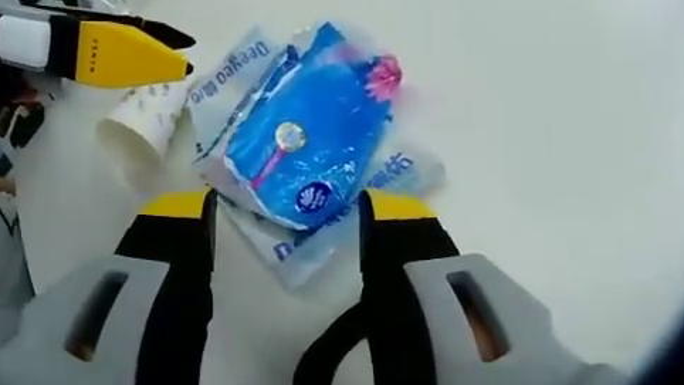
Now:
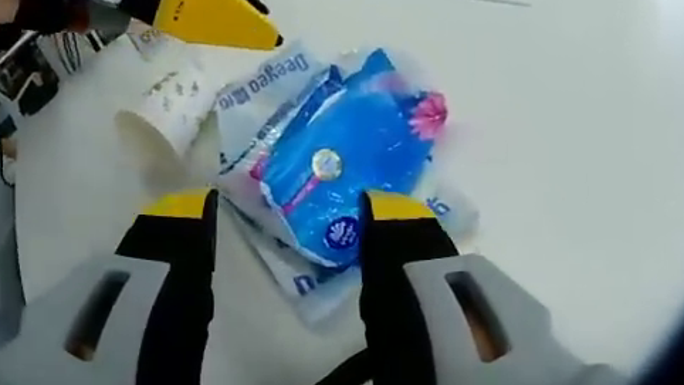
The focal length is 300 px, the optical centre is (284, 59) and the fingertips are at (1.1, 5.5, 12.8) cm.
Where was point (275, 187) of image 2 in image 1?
[240, 162]
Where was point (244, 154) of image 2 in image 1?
[217, 140]
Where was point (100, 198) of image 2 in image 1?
[94, 205]
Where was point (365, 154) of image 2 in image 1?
[327, 122]
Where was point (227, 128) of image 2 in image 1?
[200, 120]
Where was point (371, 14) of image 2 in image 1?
out of view
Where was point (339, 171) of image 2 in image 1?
[303, 141]
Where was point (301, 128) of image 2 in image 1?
[260, 106]
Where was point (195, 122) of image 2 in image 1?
[170, 120]
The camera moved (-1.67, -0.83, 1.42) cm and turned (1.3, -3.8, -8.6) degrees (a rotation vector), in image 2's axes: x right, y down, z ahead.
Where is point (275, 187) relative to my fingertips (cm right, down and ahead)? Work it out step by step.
Match in image 1: (240, 162)
Lens distortion: too large to triangulate
Depth by eye ~ 13.6 cm
Right of the camera ~ -0.5 cm
Down from the camera ~ 6.2 cm
From the fingertips = (right, down, depth) - fingertips = (-0.5, 6.2, 13.6) - (1.1, 5.5, 12.8) = (-1.6, 0.7, 0.8) cm
Is that point where the fingertips would close? maybe
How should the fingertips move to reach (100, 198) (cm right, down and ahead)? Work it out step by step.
Match in image 1: (94, 205)
Lens distortion: too large to triangulate
Depth by eye ~ 22.7 cm
Right of the camera ~ -17.9 cm
Down from the camera ~ 13.4 cm
From the fingertips = (right, down, depth) - fingertips = (-17.9, 13.4, 22.7) - (1.1, 5.5, 12.8) = (-19.0, 7.9, 9.9) cm
Is that point where the fingertips would close? no
